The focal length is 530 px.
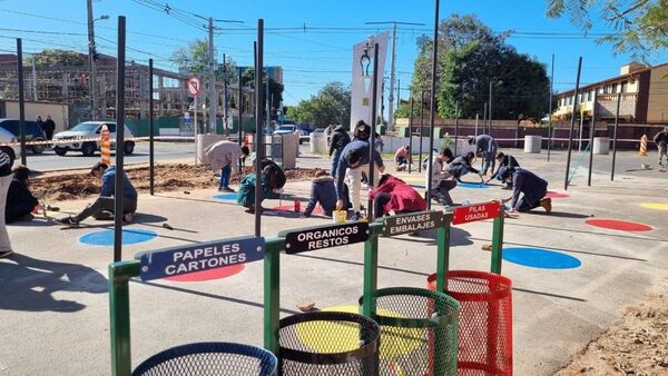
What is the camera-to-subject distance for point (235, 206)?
10.2 metres

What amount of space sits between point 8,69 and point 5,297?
78274 millimetres

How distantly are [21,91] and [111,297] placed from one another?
885cm

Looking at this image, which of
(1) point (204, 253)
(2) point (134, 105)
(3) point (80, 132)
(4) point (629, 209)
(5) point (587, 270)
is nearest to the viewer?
(1) point (204, 253)

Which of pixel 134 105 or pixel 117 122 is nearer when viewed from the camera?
pixel 117 122

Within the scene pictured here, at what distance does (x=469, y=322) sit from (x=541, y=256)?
164 inches

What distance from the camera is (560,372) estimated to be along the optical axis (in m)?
3.72

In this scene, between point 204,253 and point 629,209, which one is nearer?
point 204,253

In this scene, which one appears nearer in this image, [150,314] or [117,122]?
[117,122]

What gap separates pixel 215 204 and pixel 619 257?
7.08 metres

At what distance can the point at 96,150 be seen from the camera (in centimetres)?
2370

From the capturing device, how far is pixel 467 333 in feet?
10.7

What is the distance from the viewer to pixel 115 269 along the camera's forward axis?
2.01 m

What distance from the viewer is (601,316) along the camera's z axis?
4867 millimetres

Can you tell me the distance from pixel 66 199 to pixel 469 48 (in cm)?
3927

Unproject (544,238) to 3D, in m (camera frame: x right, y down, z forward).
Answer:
(3.23, 0.78, 8.11)

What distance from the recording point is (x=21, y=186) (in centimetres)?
822

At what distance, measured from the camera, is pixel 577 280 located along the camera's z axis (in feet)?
19.5

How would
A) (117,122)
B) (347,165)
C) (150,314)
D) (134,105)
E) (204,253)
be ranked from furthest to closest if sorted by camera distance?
1. (134,105)
2. (347,165)
3. (150,314)
4. (117,122)
5. (204,253)

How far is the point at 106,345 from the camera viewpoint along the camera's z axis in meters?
3.91

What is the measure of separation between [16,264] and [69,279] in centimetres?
105

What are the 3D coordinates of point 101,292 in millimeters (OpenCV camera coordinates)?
(-2236, 1003, 5102)

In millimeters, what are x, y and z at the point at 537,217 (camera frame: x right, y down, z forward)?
(3824, 555, 9969)
